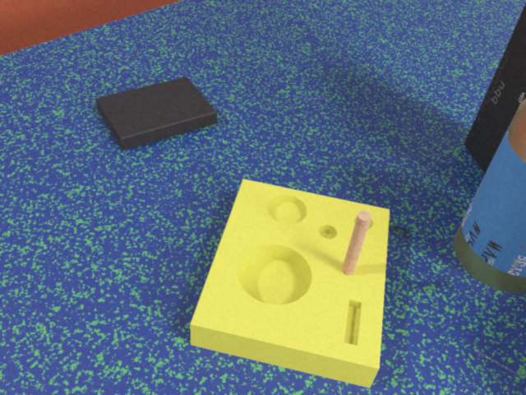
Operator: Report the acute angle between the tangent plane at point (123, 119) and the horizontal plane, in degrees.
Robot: 0
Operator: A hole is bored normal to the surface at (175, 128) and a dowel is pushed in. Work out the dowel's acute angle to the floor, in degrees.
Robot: 1
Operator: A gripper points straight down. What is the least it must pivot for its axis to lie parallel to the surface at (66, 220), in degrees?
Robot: 90
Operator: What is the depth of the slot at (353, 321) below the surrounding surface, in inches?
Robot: 0.2
